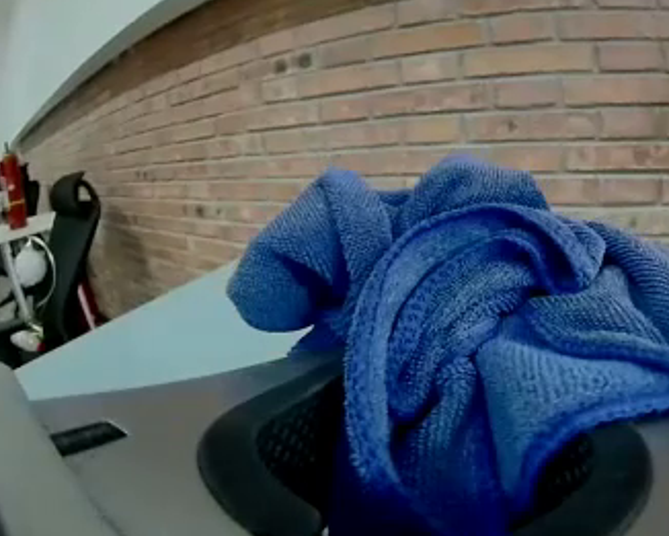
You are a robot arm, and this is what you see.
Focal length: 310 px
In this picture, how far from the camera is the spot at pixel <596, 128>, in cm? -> Close to 35.0 cm.
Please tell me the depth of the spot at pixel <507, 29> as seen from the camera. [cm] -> Somewhere near 36.3 cm.
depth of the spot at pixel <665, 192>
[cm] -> The spot at pixel <665, 192> sits about 32.0 cm away.
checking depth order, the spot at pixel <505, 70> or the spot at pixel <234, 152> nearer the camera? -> The spot at pixel <505, 70>, by the look of it.
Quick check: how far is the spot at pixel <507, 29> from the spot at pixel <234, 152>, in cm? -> Roughly 73.4 cm.
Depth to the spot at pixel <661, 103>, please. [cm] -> Looks like 26.7 cm.
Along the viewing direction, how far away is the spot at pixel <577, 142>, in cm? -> Maybe 37.9 cm.
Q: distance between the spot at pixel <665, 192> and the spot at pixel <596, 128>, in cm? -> Around 17.6 cm, point to point.
